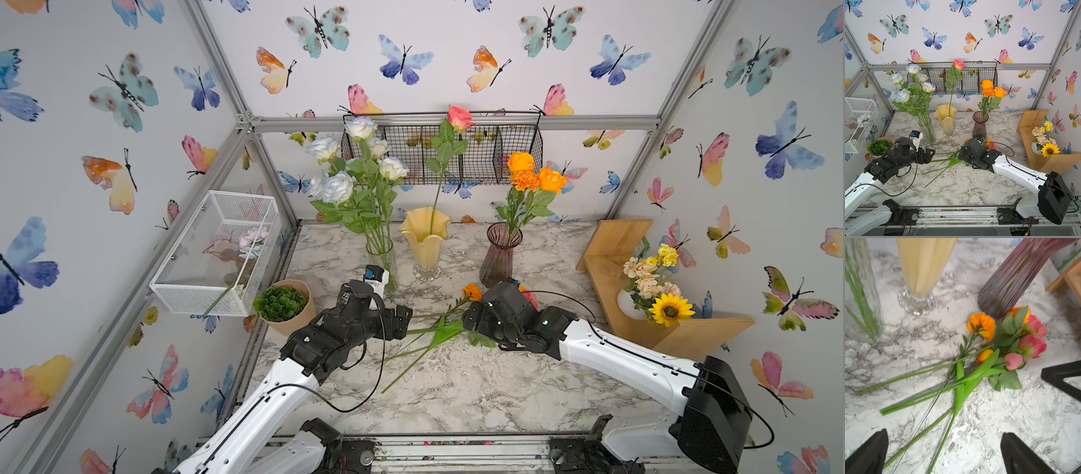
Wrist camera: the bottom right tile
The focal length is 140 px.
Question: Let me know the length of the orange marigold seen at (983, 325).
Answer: Best guess, 7.1cm.

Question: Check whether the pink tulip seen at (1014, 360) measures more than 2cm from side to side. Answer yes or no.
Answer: Yes

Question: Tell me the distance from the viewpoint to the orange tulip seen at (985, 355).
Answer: Approximately 33.9cm.

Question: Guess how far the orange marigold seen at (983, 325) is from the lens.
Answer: Estimated at 35.1cm.

